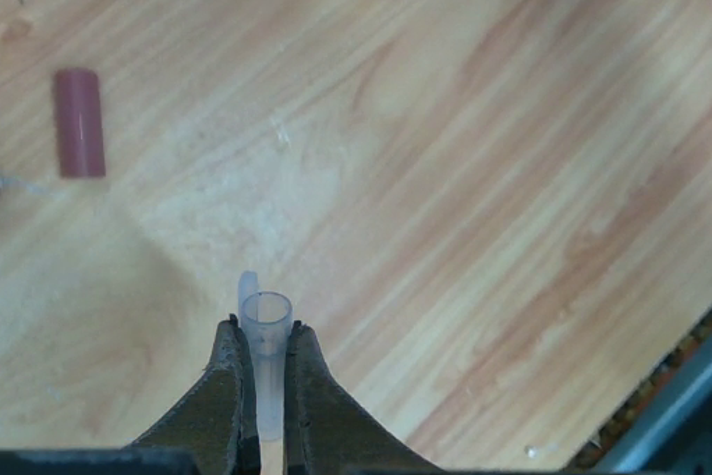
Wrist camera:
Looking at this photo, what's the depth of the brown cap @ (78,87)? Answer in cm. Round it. 17 centimetres or so.
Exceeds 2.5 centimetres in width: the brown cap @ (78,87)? nope
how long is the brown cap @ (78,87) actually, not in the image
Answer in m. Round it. close to 0.03 metres
